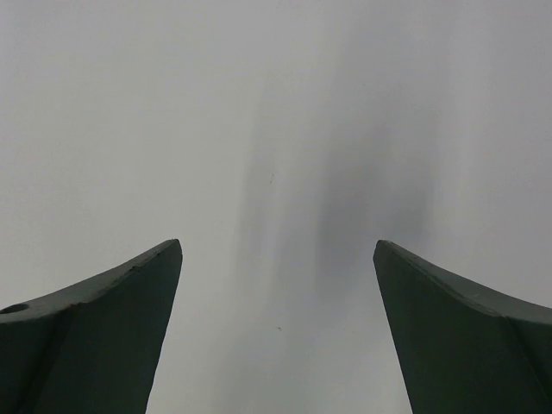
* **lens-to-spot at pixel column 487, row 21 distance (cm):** 26.0
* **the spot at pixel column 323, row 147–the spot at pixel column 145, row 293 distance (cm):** 20.9
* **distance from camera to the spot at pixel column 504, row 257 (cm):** 23.8
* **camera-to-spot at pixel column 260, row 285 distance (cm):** 29.1
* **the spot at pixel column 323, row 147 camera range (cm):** 28.7
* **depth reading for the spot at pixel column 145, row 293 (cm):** 11.1
